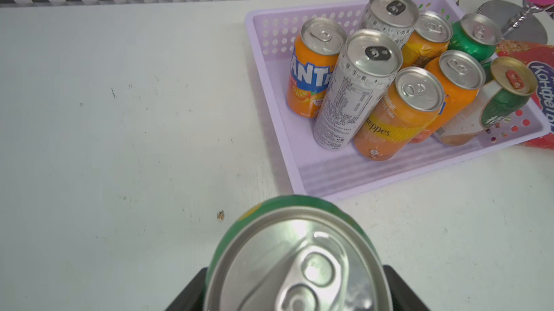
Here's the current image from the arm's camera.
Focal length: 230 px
Operator: If the orange can at (321,40) and the green can at (477,33) were packed into a tray keeping their left-to-right order from the photo, which end would the green can at (477,33) go in, right or left?
Robot: right
Operator: Rotate the picture 90 degrees clockwise. Does the green can at (477,33) end up above or below the silver can at (368,64)?
Robot: below
Operator: Suppose the silver can at (368,64) gets flicked horizontally so it leaves the picture as soon as possible. Does it go left or right?
Robot: right
